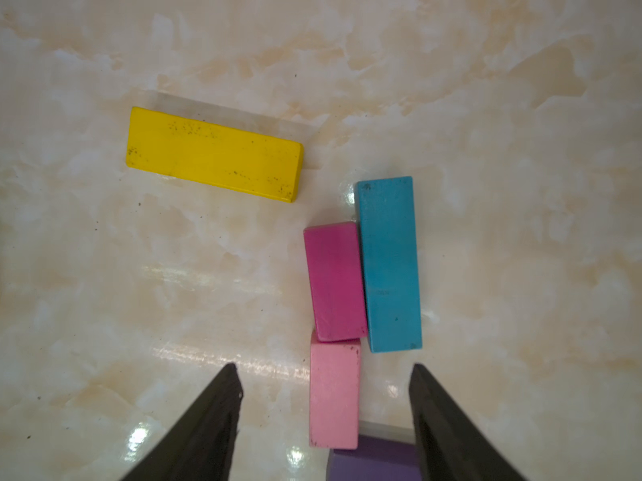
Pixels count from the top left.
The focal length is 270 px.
What's the distance to the point at column 425, row 91 from the camera position (centimetres)?
Answer: 15.1 centimeters.
distance camera the point at column 304, row 136
Measure in centimetres.
Answer: 15.6 centimeters.
Say the depth of the point at column 529, row 343. Measure in centimetres.
Answer: 16.5 centimeters.
What distance separates the point at column 106, row 403 from the camera (centimetres)?
Answer: 18.0 centimeters.
Roughly how far is the point at column 528, row 409 from the point at column 285, row 227 in the actual scene (centimetres)?
Answer: 18.8 centimeters.
Camera-to-point at column 528, row 409 range (centimetres)?
Answer: 17.0 centimeters.
